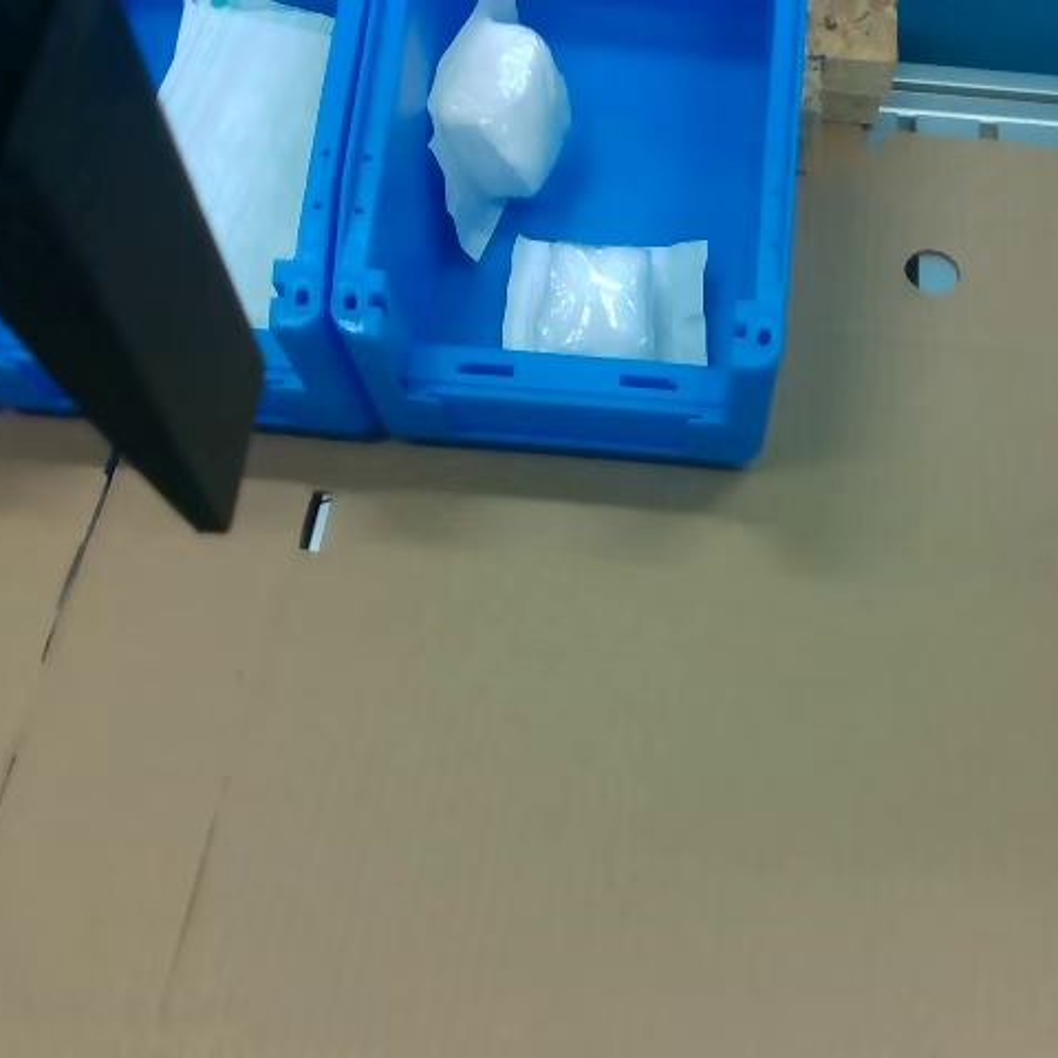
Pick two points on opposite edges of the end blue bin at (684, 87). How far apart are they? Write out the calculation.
True size ≈ 14.8 cm
Edge pixels: (342, 202), (789, 234)
Apparent size = √((789 − 342)² + (234 − 202)²) = 448 px
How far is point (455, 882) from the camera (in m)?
0.458
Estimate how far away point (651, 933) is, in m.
0.453
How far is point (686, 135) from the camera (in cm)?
60.2
